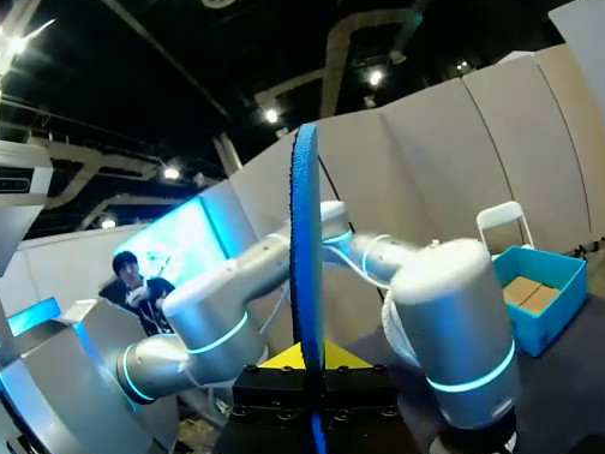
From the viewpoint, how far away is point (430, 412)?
44.5cm

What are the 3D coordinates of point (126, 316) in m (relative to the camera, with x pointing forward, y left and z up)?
(0.451, 0.409, -0.193)

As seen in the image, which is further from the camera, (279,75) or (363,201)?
(279,75)

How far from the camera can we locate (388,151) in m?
1.87

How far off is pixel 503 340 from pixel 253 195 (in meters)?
1.96

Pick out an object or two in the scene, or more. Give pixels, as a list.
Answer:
- insole [306,243]

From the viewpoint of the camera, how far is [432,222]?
191.9 centimetres

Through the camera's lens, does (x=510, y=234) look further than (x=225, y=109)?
No

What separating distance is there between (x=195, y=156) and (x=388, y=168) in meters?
4.73

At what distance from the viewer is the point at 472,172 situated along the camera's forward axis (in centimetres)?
170.2

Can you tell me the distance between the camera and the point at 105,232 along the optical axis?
2.80 m

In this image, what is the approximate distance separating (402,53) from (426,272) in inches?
230.22

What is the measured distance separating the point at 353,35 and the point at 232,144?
3377 mm

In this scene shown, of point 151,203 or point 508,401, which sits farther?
point 151,203

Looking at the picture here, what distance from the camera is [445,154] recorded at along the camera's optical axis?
1759 mm

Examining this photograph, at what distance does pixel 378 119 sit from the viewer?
1873mm

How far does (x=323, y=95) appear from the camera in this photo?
4.83m

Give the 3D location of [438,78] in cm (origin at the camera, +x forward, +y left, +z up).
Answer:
(399.1, -270.7, 313.1)
